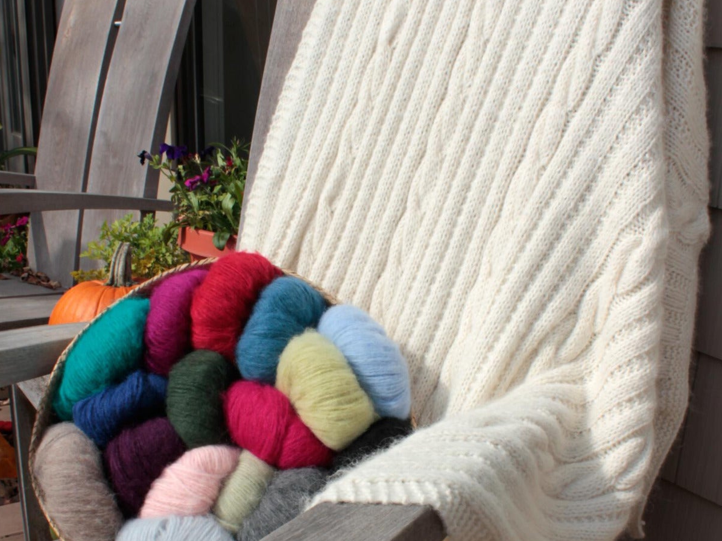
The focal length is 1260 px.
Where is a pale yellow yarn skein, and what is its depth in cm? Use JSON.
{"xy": [324, 389], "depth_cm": 118.6}
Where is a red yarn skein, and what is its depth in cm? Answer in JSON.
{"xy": [228, 300], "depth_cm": 125.0}
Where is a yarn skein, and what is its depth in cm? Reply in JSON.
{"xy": [76, 491], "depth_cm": 119.9}
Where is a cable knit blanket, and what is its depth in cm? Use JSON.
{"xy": [465, 254], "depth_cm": 133.3}
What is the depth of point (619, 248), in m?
1.223
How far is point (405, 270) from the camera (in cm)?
137.3
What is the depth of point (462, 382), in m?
1.307
